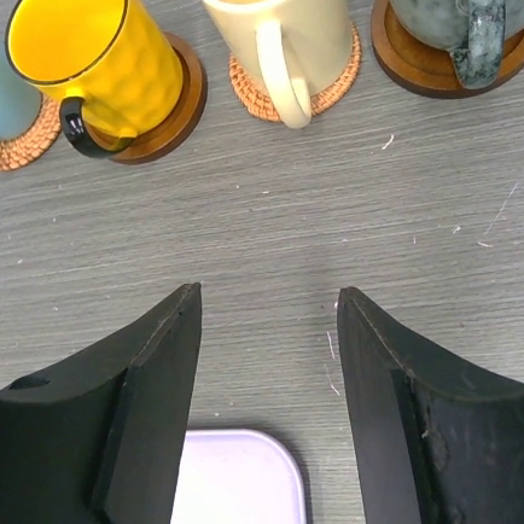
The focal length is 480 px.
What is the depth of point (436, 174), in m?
0.300
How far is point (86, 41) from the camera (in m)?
0.337
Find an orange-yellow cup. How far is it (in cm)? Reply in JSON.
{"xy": [83, 41], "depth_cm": 33.7}
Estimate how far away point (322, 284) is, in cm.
30.3
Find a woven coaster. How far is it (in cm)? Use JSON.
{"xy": [255, 100], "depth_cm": 34.0}
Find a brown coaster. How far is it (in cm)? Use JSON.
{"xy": [421, 68], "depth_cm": 30.6}
